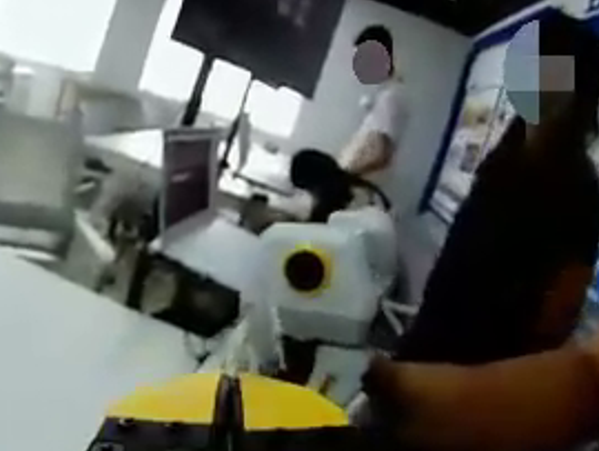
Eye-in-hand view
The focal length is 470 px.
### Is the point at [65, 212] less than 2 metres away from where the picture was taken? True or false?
true

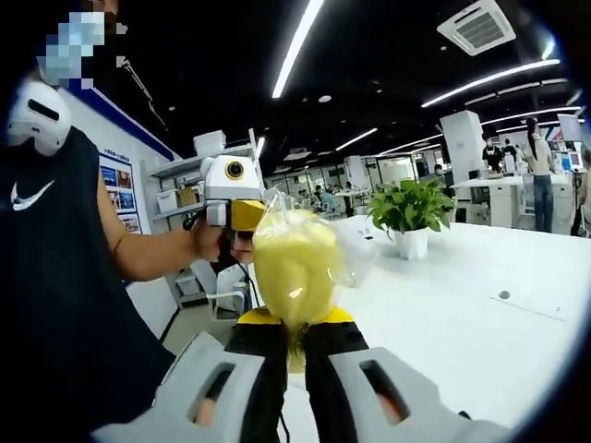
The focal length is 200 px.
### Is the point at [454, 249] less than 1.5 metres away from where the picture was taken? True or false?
true

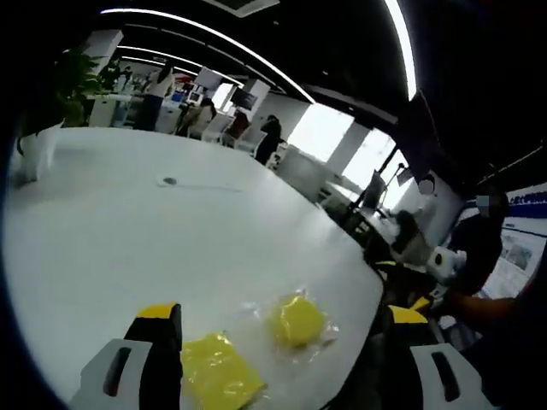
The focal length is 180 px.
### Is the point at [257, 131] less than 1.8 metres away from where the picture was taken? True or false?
false

